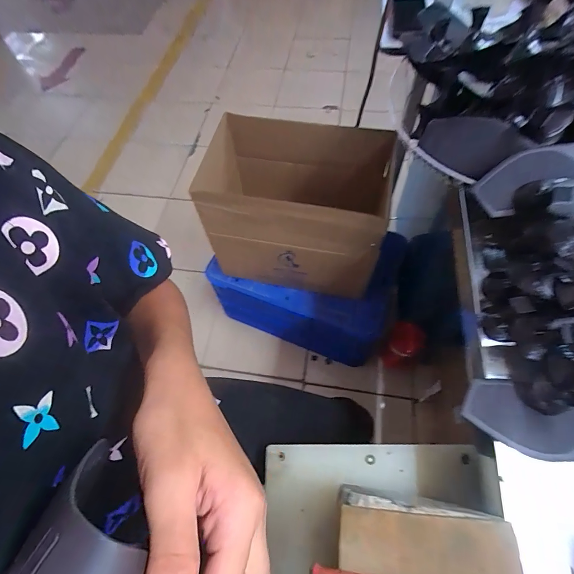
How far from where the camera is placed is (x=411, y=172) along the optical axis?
1116 mm

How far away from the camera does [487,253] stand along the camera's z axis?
1.464 feet

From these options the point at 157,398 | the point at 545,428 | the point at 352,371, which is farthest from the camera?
the point at 352,371

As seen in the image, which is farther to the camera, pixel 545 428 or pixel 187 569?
pixel 545 428

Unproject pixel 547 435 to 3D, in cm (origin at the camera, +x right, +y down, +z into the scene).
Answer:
(27.4, 15.6, 33.9)

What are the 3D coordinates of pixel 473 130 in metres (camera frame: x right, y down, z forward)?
(0.245, -0.206, 0.423)

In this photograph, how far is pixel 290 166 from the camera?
92.9 centimetres

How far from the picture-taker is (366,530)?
28.7cm

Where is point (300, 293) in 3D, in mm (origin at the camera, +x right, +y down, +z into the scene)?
(41, 21, 972)

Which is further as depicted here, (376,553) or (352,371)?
(352,371)

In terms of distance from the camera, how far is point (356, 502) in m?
0.300

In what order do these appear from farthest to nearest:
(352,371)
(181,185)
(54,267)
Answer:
(181,185)
(352,371)
(54,267)

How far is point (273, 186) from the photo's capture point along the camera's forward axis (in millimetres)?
1031

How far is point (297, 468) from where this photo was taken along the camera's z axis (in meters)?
0.447

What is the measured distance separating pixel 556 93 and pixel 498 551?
19.17 inches

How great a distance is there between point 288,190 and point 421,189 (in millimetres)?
510

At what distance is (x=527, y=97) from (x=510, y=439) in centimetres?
40.6

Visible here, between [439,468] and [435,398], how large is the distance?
0.702 metres

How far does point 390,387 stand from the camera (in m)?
1.120

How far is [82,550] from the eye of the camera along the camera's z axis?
125 mm

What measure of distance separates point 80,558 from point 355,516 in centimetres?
24.3

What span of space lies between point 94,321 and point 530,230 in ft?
1.608

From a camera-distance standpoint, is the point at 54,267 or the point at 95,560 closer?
the point at 95,560
